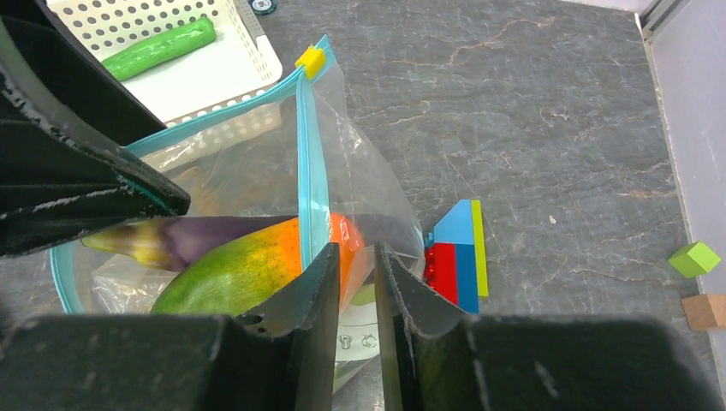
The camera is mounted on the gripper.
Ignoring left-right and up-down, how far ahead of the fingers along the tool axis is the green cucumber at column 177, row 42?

36.2 centimeters

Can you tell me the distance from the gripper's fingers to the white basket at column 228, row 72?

40.0 centimeters

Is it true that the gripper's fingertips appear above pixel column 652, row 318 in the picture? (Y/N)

Y

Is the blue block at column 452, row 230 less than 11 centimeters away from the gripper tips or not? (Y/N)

N

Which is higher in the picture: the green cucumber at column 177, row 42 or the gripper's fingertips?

the green cucumber at column 177, row 42

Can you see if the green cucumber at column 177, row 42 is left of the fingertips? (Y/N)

Y

